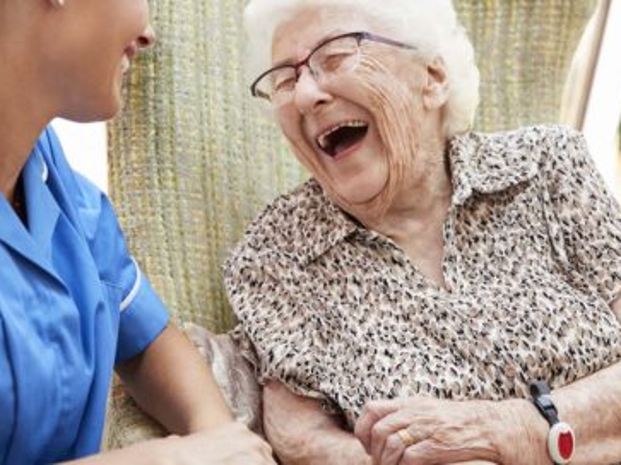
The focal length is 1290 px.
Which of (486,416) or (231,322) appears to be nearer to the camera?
(486,416)

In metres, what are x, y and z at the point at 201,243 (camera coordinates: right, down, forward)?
(-0.16, 0.02, 1.90)

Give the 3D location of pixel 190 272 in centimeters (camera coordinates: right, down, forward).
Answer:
(-18, 6, 189)

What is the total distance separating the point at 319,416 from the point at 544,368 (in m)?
0.30

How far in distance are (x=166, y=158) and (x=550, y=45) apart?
28.6 inches

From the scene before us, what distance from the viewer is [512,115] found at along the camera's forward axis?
219 cm

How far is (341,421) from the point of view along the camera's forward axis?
170cm

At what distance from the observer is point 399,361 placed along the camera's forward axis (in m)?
1.67

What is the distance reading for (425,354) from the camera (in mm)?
1676

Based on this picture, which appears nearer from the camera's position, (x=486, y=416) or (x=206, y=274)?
(x=486, y=416)

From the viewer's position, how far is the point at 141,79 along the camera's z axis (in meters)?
1.88

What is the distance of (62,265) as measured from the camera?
1.36 metres

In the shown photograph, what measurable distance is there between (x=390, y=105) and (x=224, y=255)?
1.20 ft

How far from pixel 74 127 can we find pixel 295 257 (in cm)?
66

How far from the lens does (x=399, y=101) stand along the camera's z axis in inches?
68.7

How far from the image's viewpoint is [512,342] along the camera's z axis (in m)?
1.67

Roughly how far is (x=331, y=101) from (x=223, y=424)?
508 mm

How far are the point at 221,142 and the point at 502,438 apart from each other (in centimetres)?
64

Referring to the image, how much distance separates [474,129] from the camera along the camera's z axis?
216cm

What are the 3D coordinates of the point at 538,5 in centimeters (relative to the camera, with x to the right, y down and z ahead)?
(39, -38, 219)
